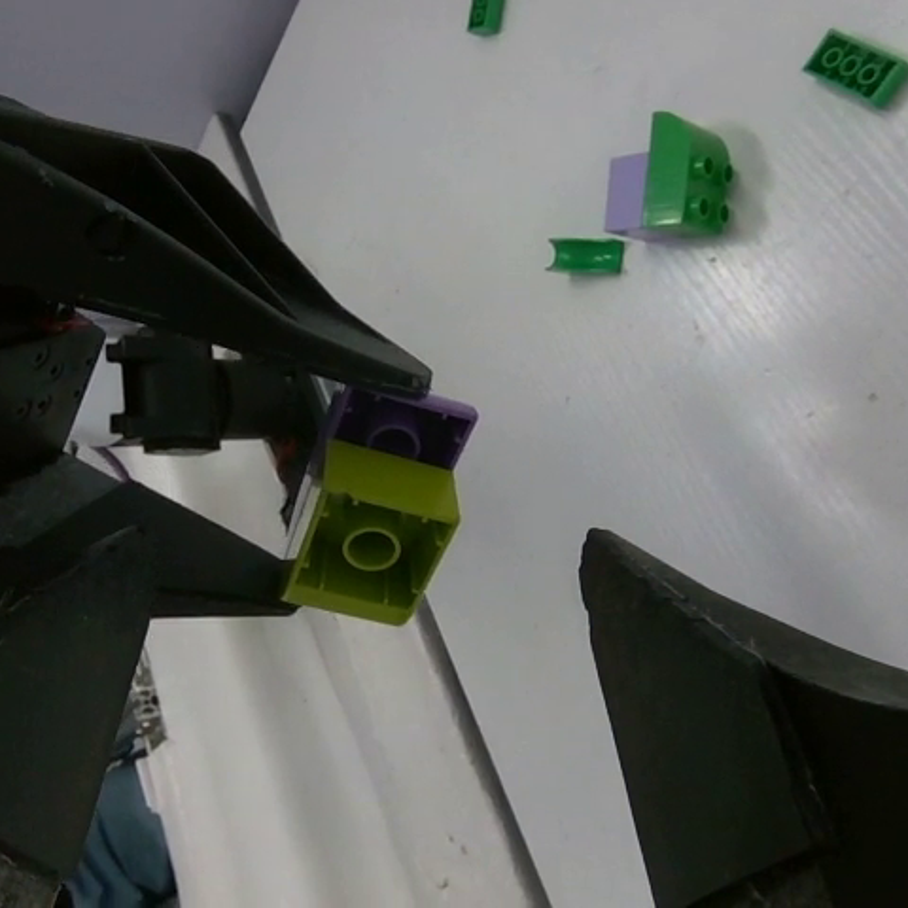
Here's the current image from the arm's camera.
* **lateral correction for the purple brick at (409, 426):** 0.3 in right
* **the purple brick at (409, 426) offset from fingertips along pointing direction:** 1.3 in
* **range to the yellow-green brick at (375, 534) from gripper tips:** 1.2 in
